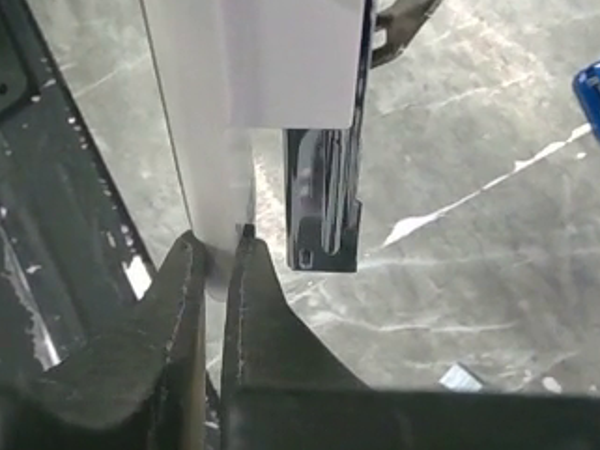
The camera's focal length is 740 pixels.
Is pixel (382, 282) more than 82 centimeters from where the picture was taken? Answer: no
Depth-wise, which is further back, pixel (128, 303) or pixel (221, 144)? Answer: Pixel (128, 303) sits farther back.
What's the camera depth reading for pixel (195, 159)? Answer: 10.9 centimeters or so.
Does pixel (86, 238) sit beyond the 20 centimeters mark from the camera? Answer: yes
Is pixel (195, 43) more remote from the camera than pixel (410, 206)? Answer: no
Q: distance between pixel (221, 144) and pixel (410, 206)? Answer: Just about 23.3 centimeters.
